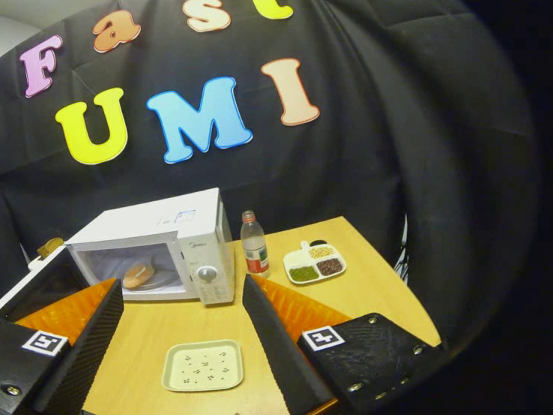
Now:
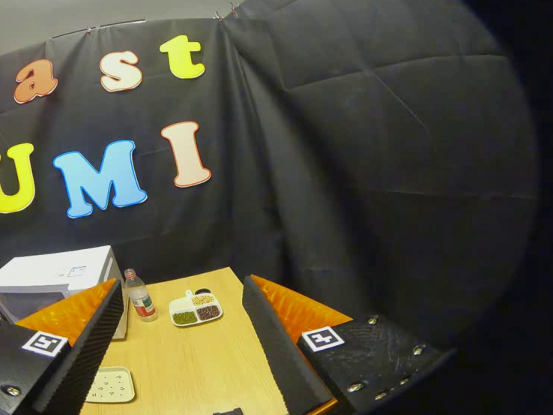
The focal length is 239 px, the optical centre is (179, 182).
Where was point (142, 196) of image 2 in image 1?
[247, 135]
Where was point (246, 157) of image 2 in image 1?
[352, 97]
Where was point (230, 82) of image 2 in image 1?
[322, 23]
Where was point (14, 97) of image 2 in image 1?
[94, 48]
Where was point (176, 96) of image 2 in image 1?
[269, 36]
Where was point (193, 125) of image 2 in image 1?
[294, 62]
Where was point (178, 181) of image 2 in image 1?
[285, 119]
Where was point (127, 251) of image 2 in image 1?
[232, 197]
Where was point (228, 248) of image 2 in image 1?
[340, 195]
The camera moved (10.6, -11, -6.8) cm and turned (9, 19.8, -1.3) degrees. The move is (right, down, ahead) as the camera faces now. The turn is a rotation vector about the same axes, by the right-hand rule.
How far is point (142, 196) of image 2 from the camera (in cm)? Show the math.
Same point in image 1: (247, 135)
Lens distortion: too large to triangulate
Depth by eye ≈ 94.4 cm
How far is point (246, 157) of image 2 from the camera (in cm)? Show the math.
Same point in image 1: (352, 97)
Lens distortion: too large to triangulate
Depth by eye ≈ 97.4 cm
